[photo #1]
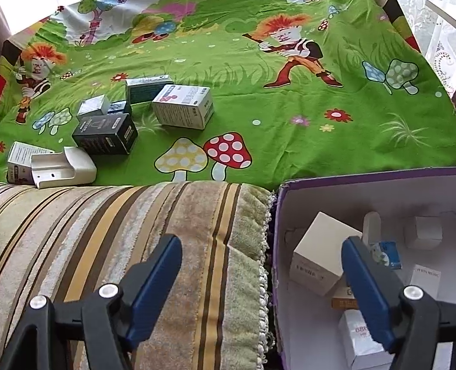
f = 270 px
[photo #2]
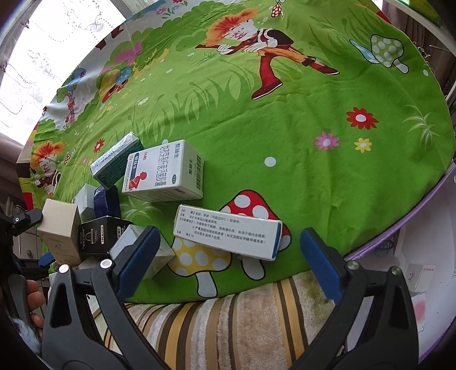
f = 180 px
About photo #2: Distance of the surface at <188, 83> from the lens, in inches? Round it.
9

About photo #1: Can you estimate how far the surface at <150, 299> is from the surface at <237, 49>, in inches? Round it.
19

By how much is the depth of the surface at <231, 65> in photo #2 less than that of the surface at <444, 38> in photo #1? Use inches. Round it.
15

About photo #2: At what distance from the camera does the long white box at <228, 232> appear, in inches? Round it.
4

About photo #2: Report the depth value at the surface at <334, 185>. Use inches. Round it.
5

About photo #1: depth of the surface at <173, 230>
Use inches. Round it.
7

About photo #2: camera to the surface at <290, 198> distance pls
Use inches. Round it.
5

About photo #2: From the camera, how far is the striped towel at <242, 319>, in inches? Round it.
3

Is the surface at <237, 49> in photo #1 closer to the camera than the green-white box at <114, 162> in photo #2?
No.

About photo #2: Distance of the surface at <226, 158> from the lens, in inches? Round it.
6

